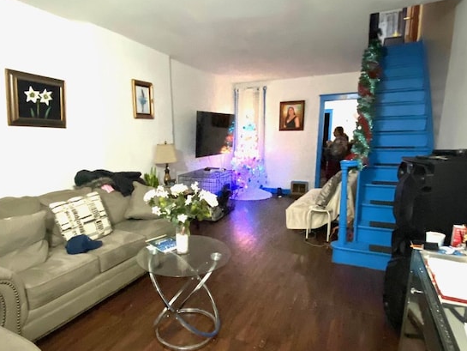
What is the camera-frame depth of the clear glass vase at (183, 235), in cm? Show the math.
Edge pixels: (184, 220), (182, 254)
True size across the view ~ 24.6 cm
Apparent size = sqrt((184 - 182)**2 + (254 - 220)**2) = 34 px
Focal length ~ 300 px
Depth = focal length * true size / apparent size = 300 * 24.6 / 34 = 217.1 cm
